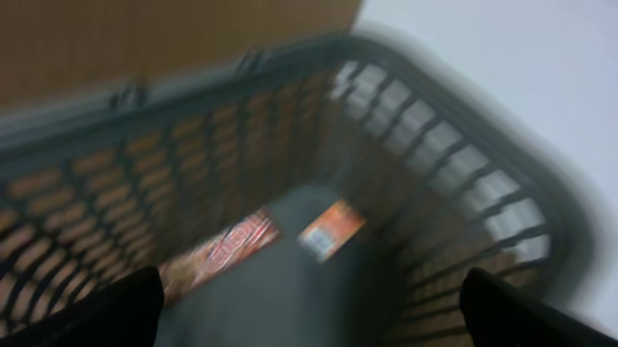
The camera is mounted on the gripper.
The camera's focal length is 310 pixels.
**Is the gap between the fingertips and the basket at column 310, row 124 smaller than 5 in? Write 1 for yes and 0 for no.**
0

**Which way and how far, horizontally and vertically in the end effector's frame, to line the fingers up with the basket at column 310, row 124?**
0.1 in to the left and 1.8 in down

